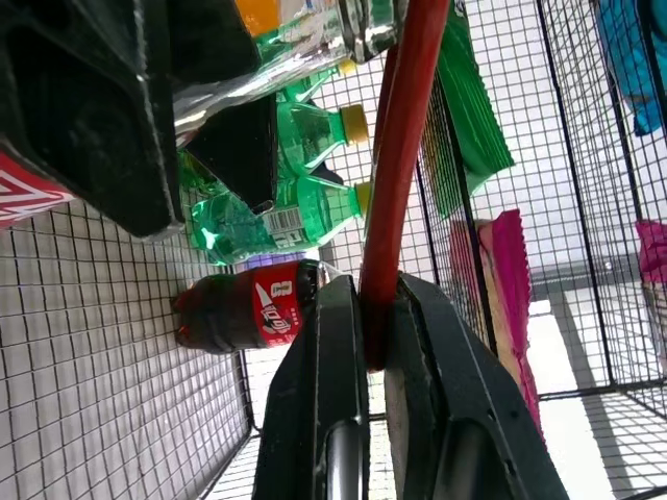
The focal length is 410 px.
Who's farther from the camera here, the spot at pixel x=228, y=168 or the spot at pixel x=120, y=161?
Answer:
the spot at pixel x=228, y=168
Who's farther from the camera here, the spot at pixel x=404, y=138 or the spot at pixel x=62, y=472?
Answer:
the spot at pixel x=62, y=472
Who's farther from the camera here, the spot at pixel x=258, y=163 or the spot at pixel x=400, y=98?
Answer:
the spot at pixel x=258, y=163
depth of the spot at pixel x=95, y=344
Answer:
0.220 metres
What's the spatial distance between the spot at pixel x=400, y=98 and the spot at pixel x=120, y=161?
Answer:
0.048 metres
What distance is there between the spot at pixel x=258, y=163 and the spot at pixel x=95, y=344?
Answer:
0.152 metres
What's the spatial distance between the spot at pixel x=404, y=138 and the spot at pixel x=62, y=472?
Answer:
0.209 metres
